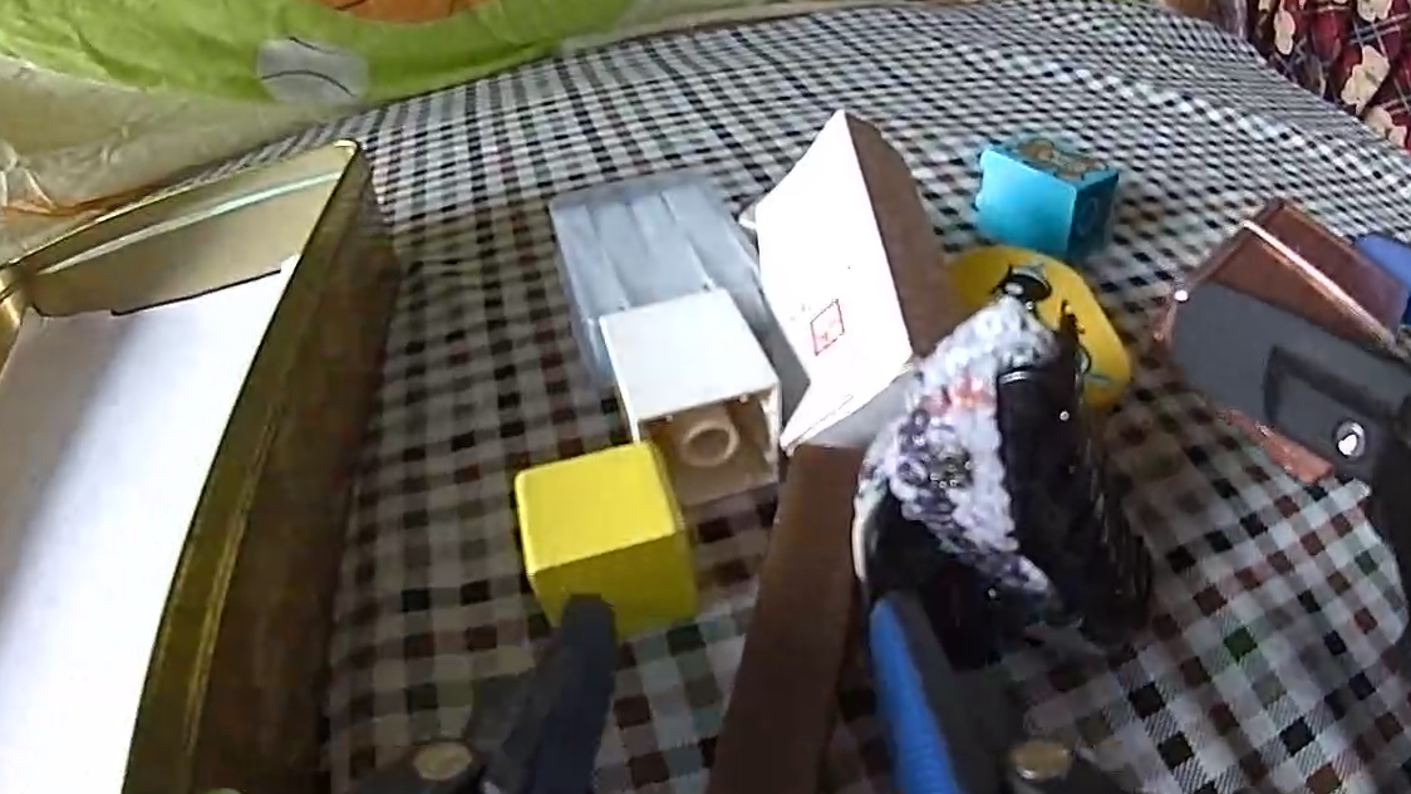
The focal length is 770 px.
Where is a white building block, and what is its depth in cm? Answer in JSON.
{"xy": [701, 390], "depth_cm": 15.8}
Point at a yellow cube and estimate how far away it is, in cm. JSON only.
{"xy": [605, 535], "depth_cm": 13.4}
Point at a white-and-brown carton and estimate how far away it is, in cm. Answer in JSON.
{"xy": [850, 278], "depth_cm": 16.2}
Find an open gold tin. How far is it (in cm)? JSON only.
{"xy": [299, 366], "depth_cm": 15.8}
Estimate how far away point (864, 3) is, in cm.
47.1
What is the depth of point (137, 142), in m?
0.333
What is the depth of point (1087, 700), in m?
0.132
